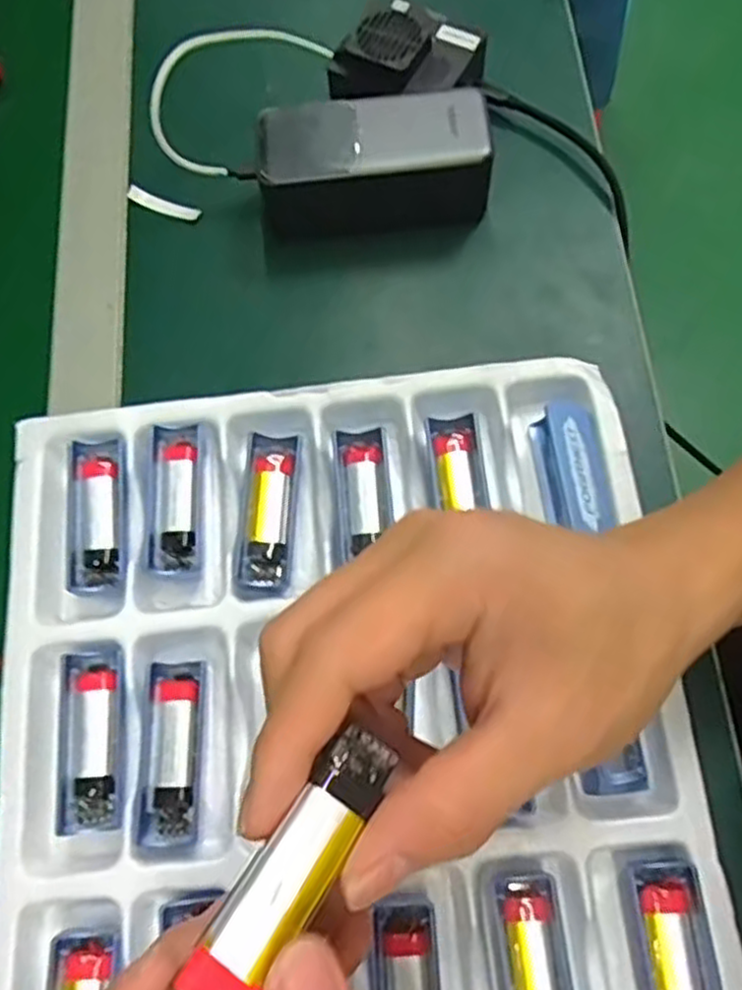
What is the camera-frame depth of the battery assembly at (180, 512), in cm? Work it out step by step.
Opposite edges: (179, 440), (176, 570)
Actual size across the line of sight ≈ 6.7 cm
Size in the image = √((179 − 176)² + (570 − 440)²) = 130 px
Focal length ≈ 740 px
Distance = focal length × actual size / size in the image = 740 × 6.7 / 130 = 38.1 cm
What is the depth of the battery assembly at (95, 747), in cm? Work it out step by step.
Opposite edges: (96, 667), (92, 829)
Actual size across the line of sight ≈ 7.6 cm
Size in the image = √((96 − 92)² + (829 − 667)²) = 162 px
Distance = focal length × actual size / size in the image = 740 × 7.6 / 162 = 34.7 cm
